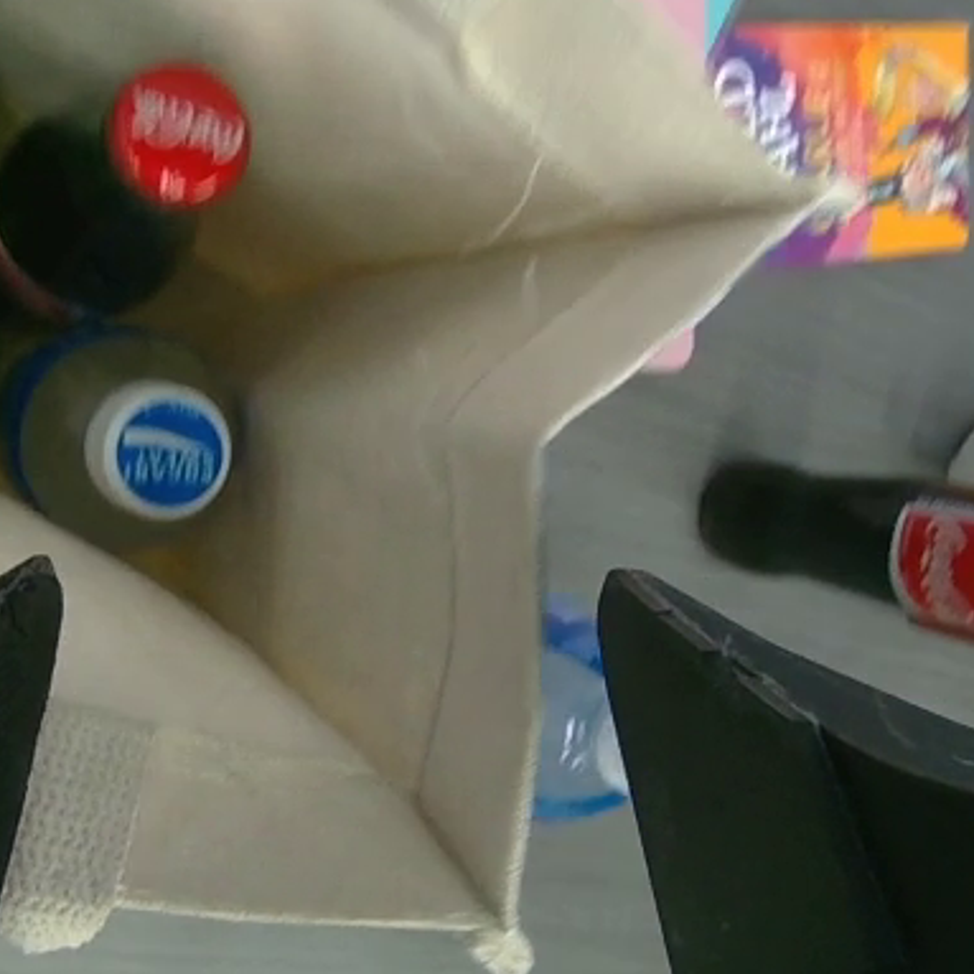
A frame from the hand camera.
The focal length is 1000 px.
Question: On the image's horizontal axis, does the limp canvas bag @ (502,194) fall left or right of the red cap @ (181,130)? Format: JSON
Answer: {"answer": "right"}

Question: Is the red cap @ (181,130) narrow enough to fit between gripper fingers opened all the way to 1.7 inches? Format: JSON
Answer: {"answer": true}

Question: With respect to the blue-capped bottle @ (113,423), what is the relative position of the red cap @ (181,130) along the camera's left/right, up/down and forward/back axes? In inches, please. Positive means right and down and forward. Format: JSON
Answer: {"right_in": 0.9, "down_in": -2.1, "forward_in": -1.5}

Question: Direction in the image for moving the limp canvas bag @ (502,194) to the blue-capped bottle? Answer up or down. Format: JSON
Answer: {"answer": "down"}

